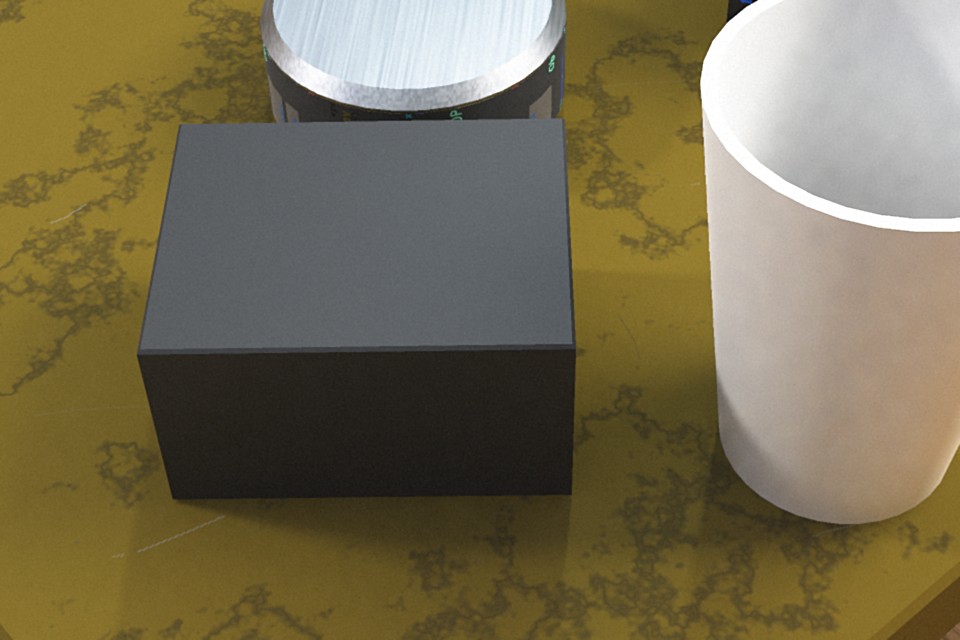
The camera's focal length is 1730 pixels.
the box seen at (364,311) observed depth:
14.7 in.
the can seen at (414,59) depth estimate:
18.1 in.
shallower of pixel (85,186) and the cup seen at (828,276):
The cup seen at (828,276).
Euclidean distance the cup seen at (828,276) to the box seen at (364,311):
4.0 in.
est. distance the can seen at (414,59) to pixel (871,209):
5.1 in.
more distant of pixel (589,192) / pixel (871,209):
Pixel (589,192).
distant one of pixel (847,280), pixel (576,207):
Pixel (576,207).
